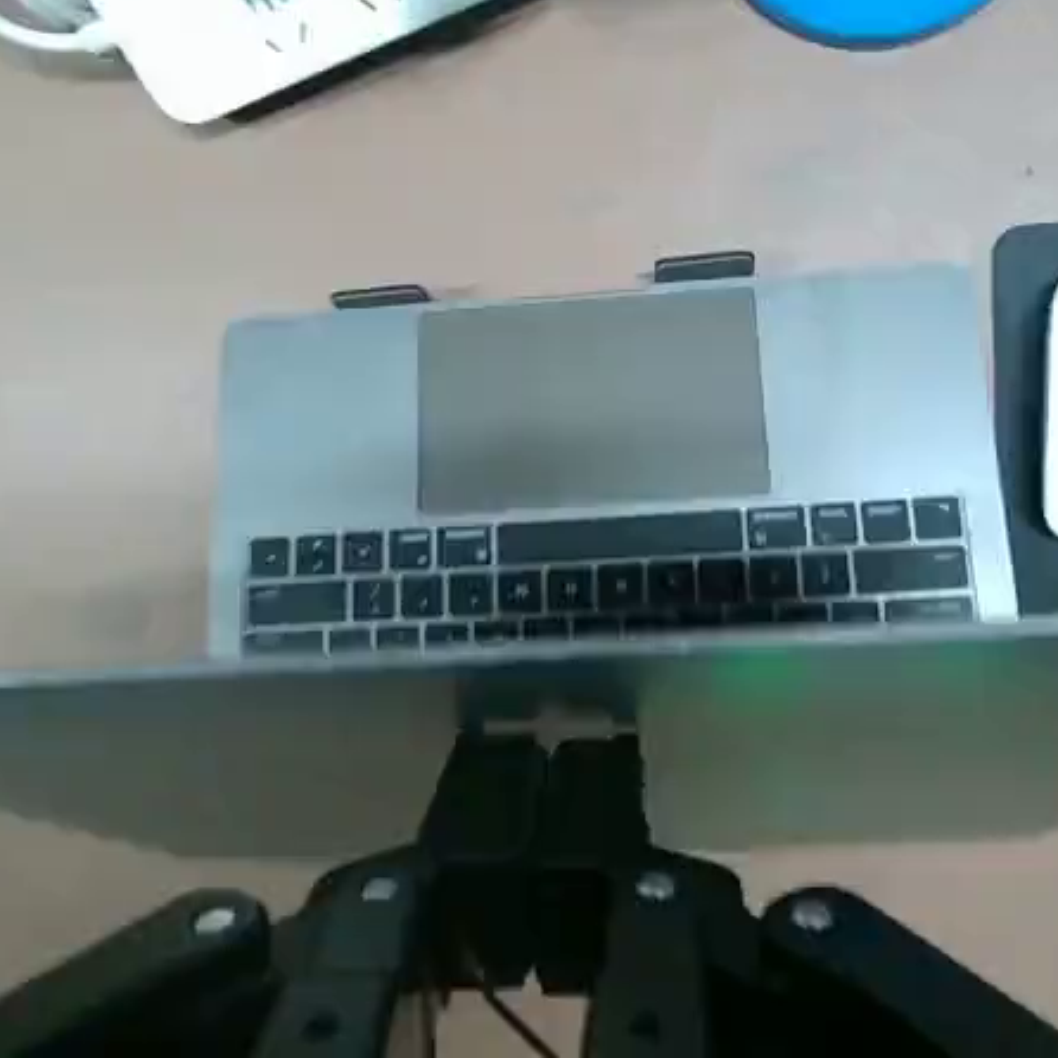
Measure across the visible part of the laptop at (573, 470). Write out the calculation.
Physical span ≈ 30.2 cm
Edge pixels: (218, 496), (991, 441)
Span in the image = √((991 - 218)² + (496 - 441)²) = 775 px
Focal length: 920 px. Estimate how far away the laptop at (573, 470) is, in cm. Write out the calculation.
Distance = focal length · physical span / span in the image = 920 · 30.2 / 775 = 35.9 cm
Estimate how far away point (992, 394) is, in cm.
38.1
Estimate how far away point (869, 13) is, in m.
0.355
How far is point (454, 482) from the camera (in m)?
0.358
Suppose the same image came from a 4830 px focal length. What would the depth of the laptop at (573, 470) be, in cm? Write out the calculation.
Distance = focal length · physical span / span in the image = 4830 · 30.2 / 775 = 188.2 cm
